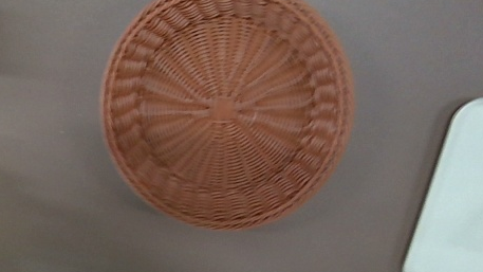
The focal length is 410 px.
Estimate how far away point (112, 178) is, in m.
0.573
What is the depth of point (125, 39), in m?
0.462
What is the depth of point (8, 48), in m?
0.535
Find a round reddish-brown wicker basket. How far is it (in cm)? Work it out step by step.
Location: (228, 103)
Edge pixels: (103, 103), (352, 103)
Size in the image = 352 - 103 = 249 px
True size ≈ 28.7 cm
Distance = focal length · true size / size in the image = 410 · 28.7 / 249 = 47.3 cm
